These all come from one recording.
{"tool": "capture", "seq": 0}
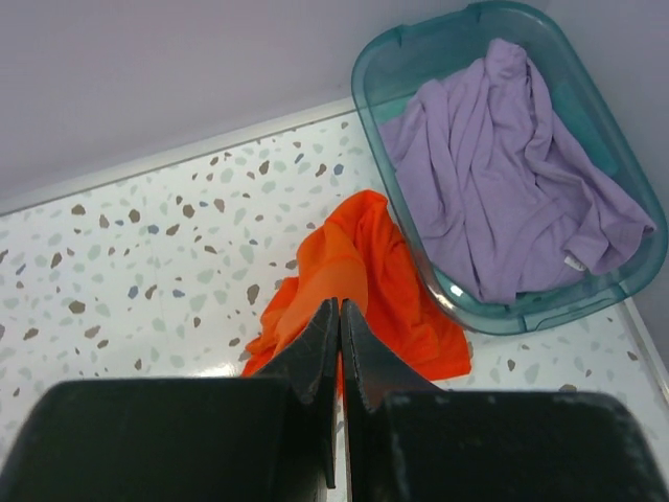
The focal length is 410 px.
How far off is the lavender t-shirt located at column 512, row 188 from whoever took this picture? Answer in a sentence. Along the camera's viewing axis, the lavender t-shirt located at column 512, row 188 is 48.0 cm out.
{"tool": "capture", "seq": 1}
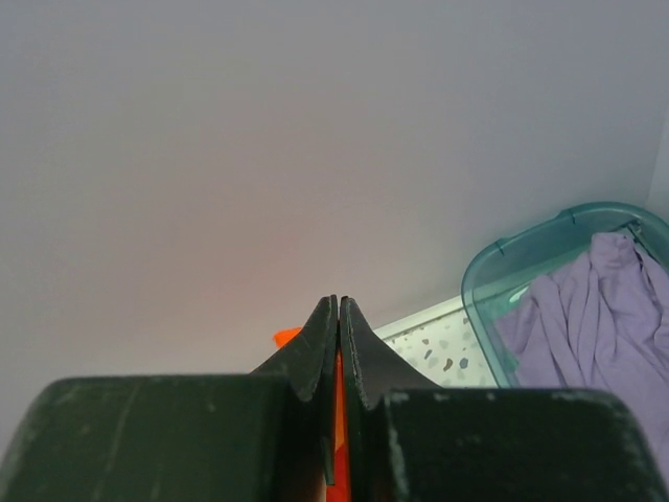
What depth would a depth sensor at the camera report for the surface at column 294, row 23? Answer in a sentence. Measured from the camera, the surface at column 294, row 23 is 29.0 cm away.
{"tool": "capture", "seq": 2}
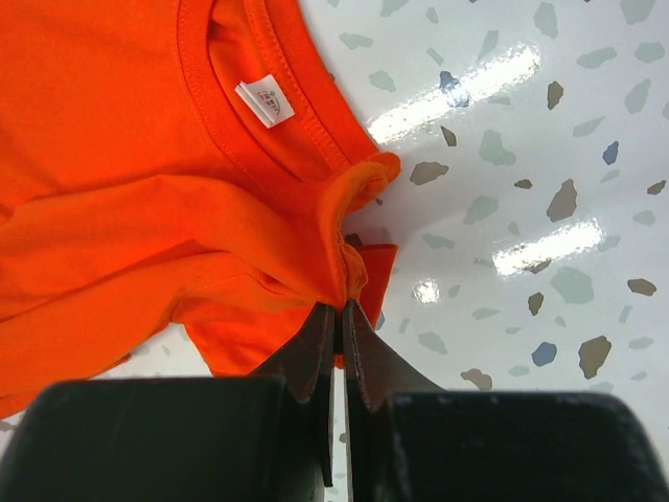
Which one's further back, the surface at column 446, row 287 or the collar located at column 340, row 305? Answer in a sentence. In this photo, of the surface at column 446, row 287 and the collar located at column 340, row 305, the more distant one is the surface at column 446, row 287.
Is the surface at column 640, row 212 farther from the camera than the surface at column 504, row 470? yep
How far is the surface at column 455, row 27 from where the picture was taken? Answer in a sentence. Measured from the camera, the surface at column 455, row 27 is 20.8 cm away.
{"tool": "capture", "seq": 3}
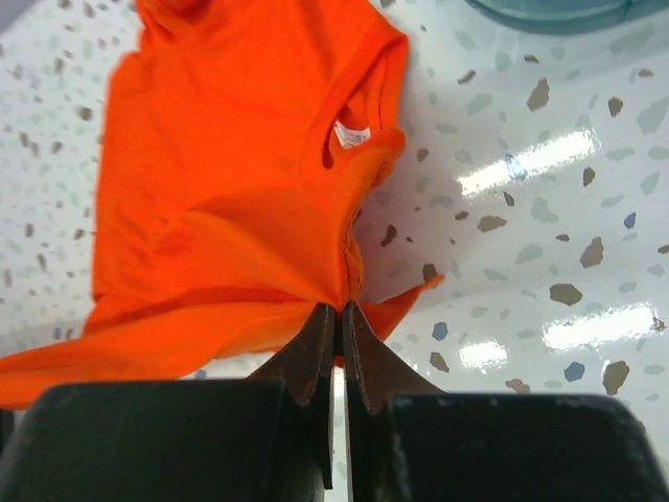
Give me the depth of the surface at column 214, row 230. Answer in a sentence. The camera is separated from the surface at column 214, row 230 by 37.3 cm.
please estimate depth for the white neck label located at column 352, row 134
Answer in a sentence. From the viewpoint of this photo, the white neck label located at column 352, row 134 is 33.6 cm away.
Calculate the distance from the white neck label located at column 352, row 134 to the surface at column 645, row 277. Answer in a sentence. The vector from the white neck label located at column 352, row 134 to the surface at column 645, row 277 has a length of 23.7 cm.
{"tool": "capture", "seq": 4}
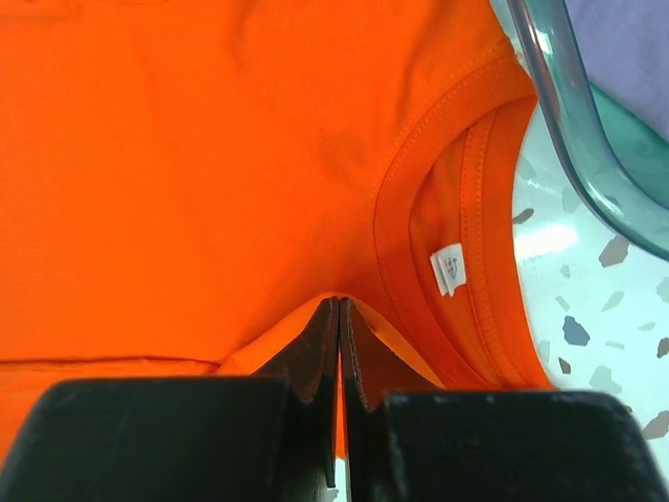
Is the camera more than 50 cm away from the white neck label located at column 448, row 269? nope
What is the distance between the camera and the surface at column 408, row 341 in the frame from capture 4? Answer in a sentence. The range from the camera to the surface at column 408, row 341 in the frame from capture 4 is 25.4 cm.
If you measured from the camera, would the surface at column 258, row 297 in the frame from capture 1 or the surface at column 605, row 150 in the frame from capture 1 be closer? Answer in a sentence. Of the surface at column 258, row 297 in the frame from capture 1 and the surface at column 605, row 150 in the frame from capture 1, the one in front from the camera's view is the surface at column 605, row 150 in the frame from capture 1.
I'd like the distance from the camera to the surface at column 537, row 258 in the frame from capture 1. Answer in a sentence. The photo places the surface at column 537, row 258 in the frame from capture 1 at a depth of 56.3 cm.
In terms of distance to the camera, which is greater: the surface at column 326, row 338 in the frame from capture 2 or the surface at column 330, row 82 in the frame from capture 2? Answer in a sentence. Ranking the surface at column 326, row 338 in the frame from capture 2 and the surface at column 330, row 82 in the frame from capture 2 by depth, the farther comes out as the surface at column 330, row 82 in the frame from capture 2.
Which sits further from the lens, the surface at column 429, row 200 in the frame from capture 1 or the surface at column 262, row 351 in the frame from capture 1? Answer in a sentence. In terms of distance to the camera, between the surface at column 262, row 351 in the frame from capture 1 and the surface at column 429, row 200 in the frame from capture 1 the larger belongs to the surface at column 262, row 351 in the frame from capture 1.
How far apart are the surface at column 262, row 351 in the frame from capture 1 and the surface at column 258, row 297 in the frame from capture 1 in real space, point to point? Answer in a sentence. The distance separating the surface at column 262, row 351 in the frame from capture 1 and the surface at column 258, row 297 in the frame from capture 1 is roughly 15.8 cm.
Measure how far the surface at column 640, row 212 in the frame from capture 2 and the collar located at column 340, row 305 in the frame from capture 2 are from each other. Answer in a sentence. In the real scene, the surface at column 640, row 212 in the frame from capture 2 and the collar located at column 340, row 305 in the frame from capture 2 are separated by 17.3 cm, point to point.
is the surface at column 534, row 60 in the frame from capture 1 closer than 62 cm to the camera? yep
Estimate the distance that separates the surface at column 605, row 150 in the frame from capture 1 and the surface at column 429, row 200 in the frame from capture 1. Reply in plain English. Straight-line distance, the surface at column 605, row 150 in the frame from capture 1 to the surface at column 429, row 200 in the frame from capture 1: 20.5 cm.
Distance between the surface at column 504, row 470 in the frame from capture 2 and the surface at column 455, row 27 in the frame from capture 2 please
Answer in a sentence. The direct distance between the surface at column 504, row 470 in the frame from capture 2 and the surface at column 455, row 27 in the frame from capture 2 works out to 22.7 cm.
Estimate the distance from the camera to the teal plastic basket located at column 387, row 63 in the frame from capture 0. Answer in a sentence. The photo places the teal plastic basket located at column 387, row 63 in the frame from capture 0 at a depth of 49.1 cm.
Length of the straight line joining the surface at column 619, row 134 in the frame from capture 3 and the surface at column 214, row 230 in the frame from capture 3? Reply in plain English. Straight-line distance, the surface at column 619, row 134 in the frame from capture 3 to the surface at column 214, row 230 in the frame from capture 3: 32.6 cm.
